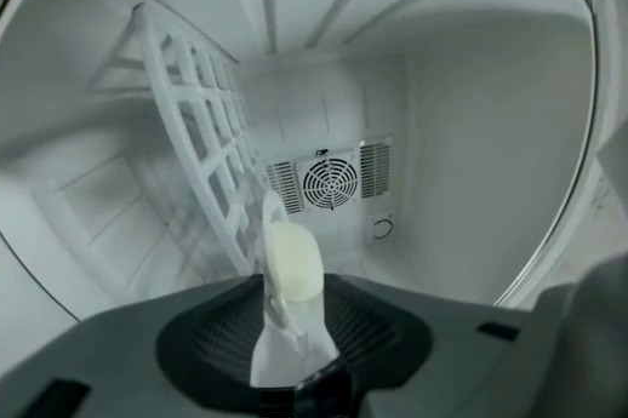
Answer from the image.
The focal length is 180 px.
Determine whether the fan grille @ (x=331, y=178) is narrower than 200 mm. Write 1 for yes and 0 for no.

1

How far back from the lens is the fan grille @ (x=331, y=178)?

around 254 mm

